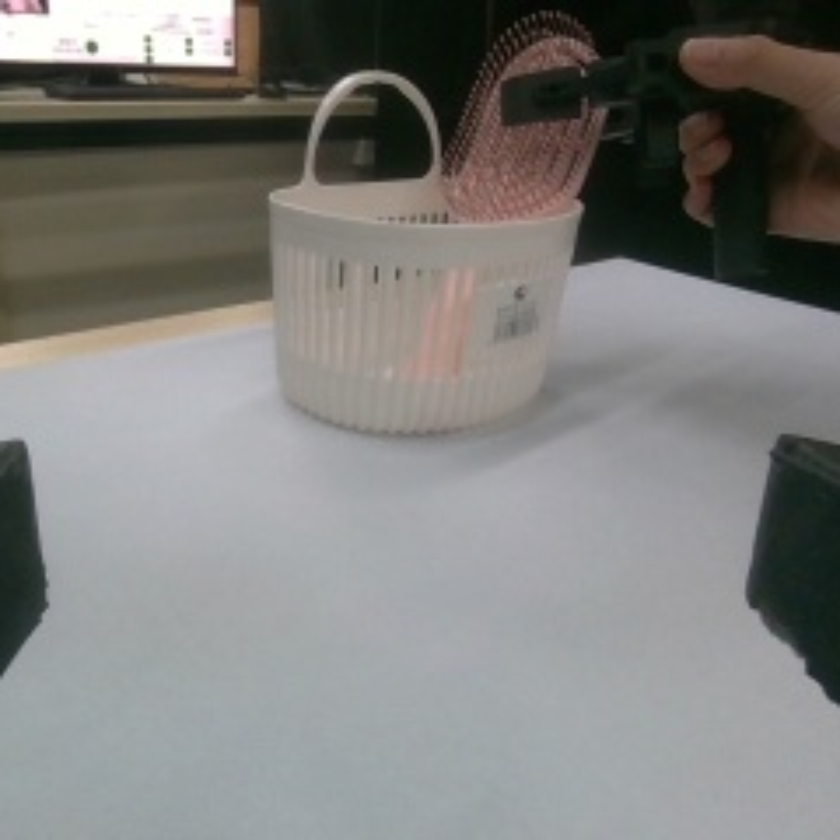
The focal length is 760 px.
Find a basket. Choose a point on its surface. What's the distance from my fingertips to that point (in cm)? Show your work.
Where the fingertips would meet: pixel (385, 470), depth ≈ 11.4 cm
Basket: pixel (414, 292), depth ≈ 32.3 cm
Forward = object depth − fingertip depth = 32.3 − 11.4 = 20.9 cm
Right of the fingertips ≈ 3.0 cm
Down from the fingertips ≈ -6.2 cm
Straight-line distance = √(forward² + right² + down²) = √(20.9² + 3.0² + (-6.2)²) = 22.0 cm
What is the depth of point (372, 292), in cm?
32.7
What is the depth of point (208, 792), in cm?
18.5
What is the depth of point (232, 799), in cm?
18.4
